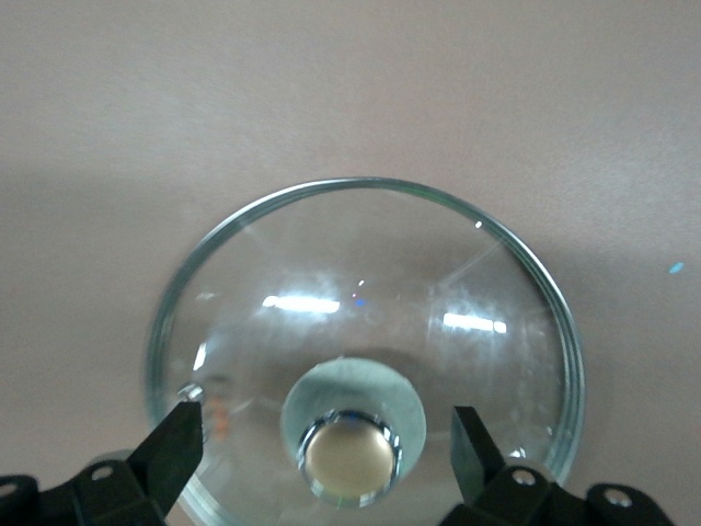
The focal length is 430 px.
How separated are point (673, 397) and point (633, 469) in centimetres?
4.7

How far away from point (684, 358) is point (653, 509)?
177 mm

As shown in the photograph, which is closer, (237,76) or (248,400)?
(237,76)

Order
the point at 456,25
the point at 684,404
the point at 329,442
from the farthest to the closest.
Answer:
the point at 684,404
the point at 456,25
the point at 329,442

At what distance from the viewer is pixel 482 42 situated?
21.1 centimetres

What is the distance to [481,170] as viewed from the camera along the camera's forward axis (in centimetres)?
22.0

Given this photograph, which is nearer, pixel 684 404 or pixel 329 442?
pixel 329 442

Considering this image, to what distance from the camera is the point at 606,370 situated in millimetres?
232

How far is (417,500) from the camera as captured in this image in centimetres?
24.6

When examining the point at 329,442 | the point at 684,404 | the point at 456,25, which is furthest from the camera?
the point at 684,404

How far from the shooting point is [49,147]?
0.227 meters

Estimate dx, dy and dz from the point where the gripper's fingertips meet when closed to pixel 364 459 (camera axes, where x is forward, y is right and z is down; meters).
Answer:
(0.016, 0.015, 0.020)

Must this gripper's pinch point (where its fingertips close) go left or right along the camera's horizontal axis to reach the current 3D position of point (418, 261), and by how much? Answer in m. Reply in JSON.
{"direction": "right", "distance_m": 0.045}

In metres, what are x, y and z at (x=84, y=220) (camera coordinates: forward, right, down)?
(0.232, -0.149, -0.026)

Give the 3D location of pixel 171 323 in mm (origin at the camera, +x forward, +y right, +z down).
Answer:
(237, -102, 31)

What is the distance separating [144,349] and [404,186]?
0.173 m

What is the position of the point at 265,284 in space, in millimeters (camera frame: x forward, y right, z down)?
(232, -48, 9)

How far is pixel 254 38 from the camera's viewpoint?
21.5cm

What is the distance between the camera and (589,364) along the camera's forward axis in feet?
0.761

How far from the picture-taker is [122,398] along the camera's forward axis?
0.809ft

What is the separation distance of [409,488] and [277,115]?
0.220 meters

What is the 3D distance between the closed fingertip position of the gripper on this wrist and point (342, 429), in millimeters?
17

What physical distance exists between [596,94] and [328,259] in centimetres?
16.0

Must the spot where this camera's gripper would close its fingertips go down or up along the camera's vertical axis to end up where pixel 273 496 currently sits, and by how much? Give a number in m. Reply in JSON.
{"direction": "down", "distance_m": 0.074}

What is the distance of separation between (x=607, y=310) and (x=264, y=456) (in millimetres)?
209

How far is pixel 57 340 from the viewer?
24.3cm
